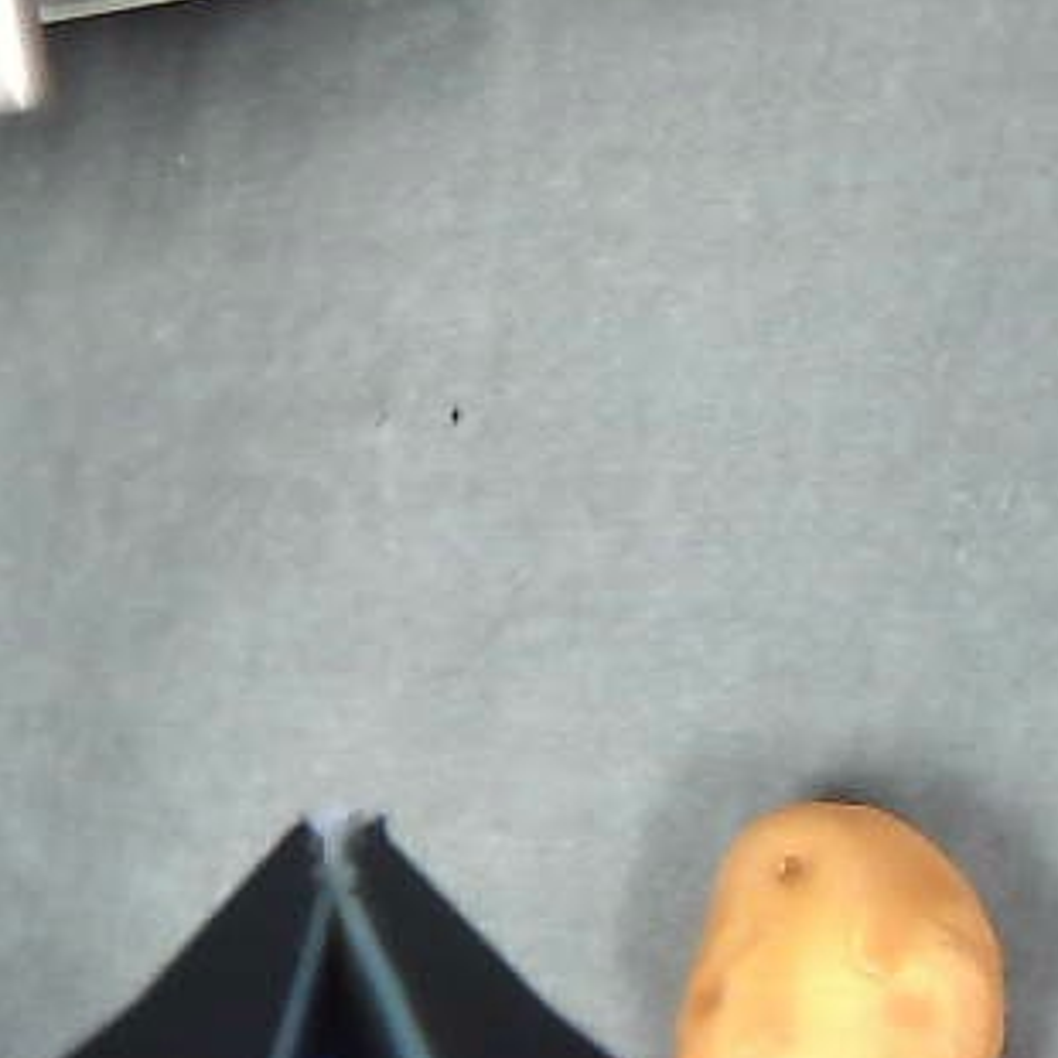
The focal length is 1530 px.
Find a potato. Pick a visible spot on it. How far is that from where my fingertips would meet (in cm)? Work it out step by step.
Where the fingertips would meet: at (347, 855), depth ≈ 13.4 cm
Potato: at (841, 1022), depth ≈ 31.0 cm
Ahead = object depth - fingertip depth = 31.0 - 13.4 = 17.6 cm
Right of the fingertips ≈ 9.9 cm
Down from the fingertips ≈ 6.7 cm
Straight-line distance = √(ahead² + right² + down²) = √(17.6² + 9.9² + 6.7²) = 21.3 cm
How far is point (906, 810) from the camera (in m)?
0.363
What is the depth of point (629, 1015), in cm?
38.4
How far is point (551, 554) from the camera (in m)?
0.423
